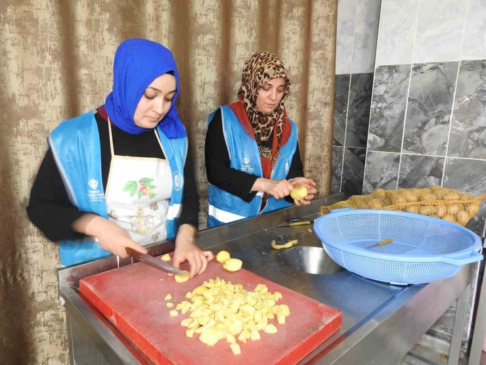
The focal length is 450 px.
(1) Nearer to camera: the woman in leopard print headscarf at <254, 147>, or the kitchen knife at <154, 262>?
Solution: kitchen knife
(2) Check which of the black top at <57, 198> and the pile of diced potatoes at <230, 313> is farther from the camera.
Solution: black top
(3) Depth estimate for the woman in blue headscarf at <121, 169>, please. Report lengths in feet.
Solution: 5.0
